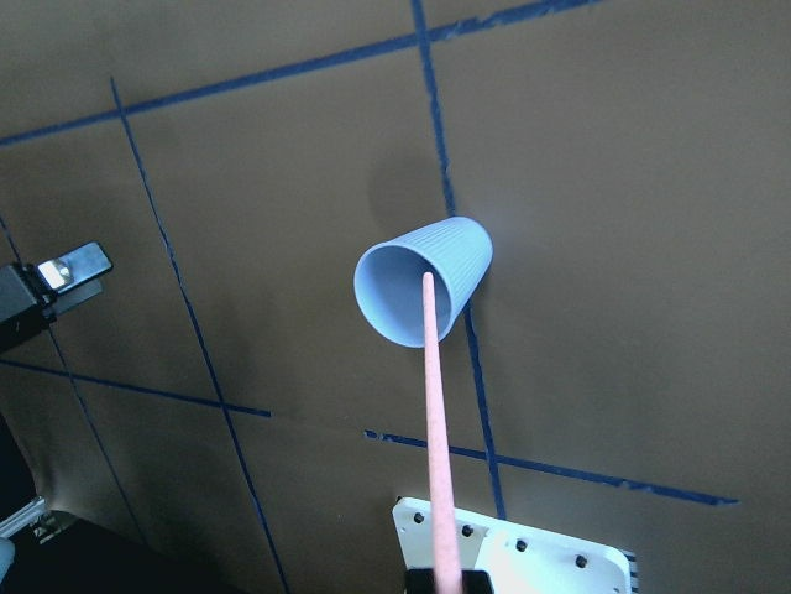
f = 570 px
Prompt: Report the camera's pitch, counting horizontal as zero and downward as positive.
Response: 50 deg

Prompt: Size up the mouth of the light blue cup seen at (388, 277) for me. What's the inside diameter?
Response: 76 millimeters

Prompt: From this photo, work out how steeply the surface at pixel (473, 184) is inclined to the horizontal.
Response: 0 deg

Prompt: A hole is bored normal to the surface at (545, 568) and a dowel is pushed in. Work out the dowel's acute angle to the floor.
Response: 70 deg

